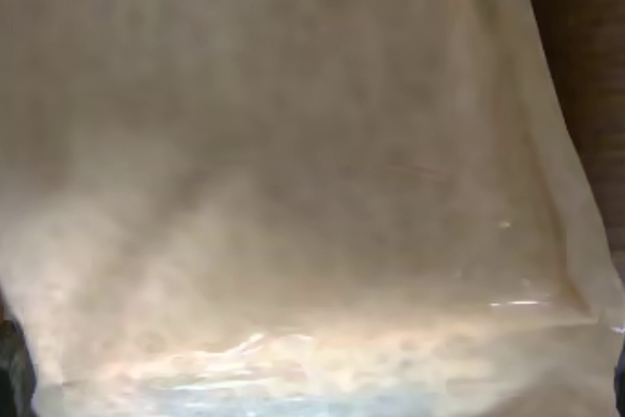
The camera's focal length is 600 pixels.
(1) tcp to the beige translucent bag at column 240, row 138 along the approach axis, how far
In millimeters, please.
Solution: The beige translucent bag at column 240, row 138: 35 mm.
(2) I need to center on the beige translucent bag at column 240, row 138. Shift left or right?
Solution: Looks like left.
